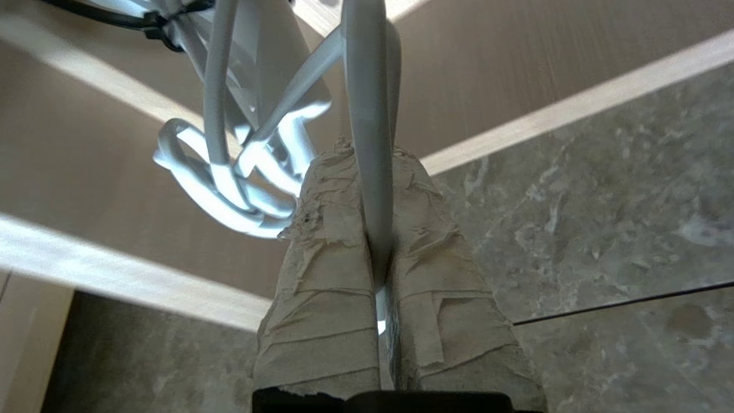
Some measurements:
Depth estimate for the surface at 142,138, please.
about 23.2cm
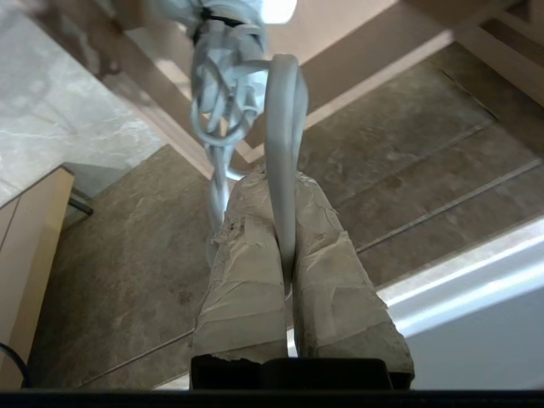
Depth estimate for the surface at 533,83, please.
about 44.8cm
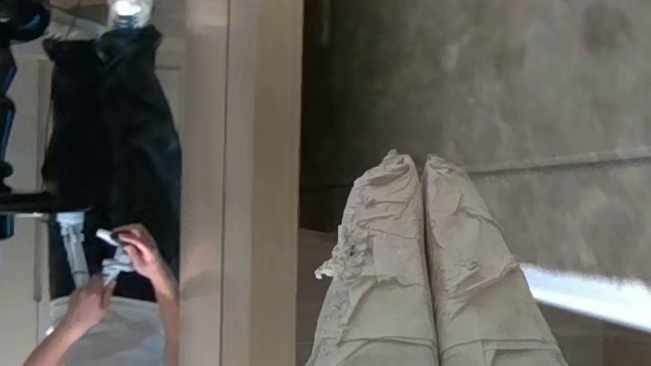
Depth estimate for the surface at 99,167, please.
about 125.8cm
